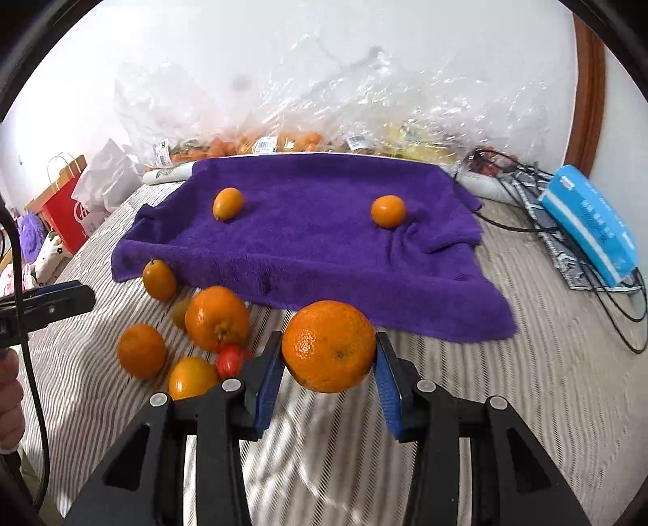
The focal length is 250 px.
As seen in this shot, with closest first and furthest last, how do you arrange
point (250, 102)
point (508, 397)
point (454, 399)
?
point (454, 399) < point (508, 397) < point (250, 102)

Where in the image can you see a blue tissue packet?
(587, 223)

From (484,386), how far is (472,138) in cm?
31.7

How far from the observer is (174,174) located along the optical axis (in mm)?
376

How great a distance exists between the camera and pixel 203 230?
0.838 feet

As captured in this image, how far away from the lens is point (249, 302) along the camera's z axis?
0.187 metres

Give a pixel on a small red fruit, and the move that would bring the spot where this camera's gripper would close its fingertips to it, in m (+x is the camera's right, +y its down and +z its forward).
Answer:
(231, 360), offset (-0.058, 0.014, 0.004)

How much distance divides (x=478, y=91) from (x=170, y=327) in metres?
0.516

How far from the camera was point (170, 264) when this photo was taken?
19.0cm

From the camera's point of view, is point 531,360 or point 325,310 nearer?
point 325,310

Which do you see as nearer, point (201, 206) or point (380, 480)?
point (380, 480)

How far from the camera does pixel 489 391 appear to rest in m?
0.125

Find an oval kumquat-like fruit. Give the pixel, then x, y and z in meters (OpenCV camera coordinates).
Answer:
[159, 279], at (-0.143, 0.004, 0.176)

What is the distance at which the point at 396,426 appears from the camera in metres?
0.064

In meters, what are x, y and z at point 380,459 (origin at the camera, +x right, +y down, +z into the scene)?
(0.028, 0.100, 0.107)

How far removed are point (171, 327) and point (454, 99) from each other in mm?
453

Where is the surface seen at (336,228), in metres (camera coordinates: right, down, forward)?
(0.008, -0.045, 0.237)

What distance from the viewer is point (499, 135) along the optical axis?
292 millimetres

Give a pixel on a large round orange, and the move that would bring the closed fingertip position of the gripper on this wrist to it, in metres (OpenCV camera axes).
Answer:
(329, 351), offset (-0.001, -0.007, -0.034)

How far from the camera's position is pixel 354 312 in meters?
0.109

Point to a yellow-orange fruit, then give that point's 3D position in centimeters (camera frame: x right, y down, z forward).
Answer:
[190,376], at (-7.8, 5.8, 11.8)

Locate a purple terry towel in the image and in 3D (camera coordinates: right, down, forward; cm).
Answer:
(308, 243), at (-1.8, -2.9, 22.4)

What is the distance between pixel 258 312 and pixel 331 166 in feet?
0.707
